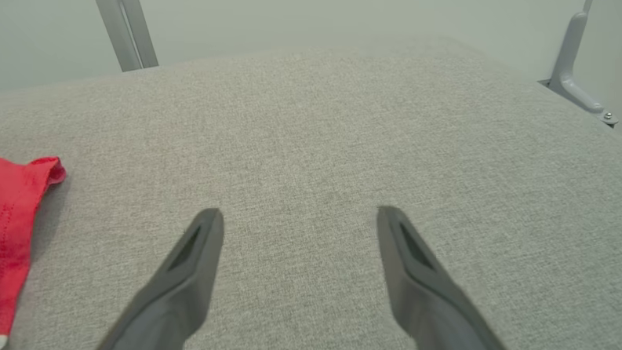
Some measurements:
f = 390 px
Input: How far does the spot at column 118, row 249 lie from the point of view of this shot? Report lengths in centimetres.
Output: 20.7 cm or so.
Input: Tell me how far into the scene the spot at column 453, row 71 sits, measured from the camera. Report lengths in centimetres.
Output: 38.6 cm or so.
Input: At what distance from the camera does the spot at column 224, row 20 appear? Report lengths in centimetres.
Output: About 71.7 cm.
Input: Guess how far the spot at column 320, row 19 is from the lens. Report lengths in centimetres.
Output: Roughly 76.8 cm.
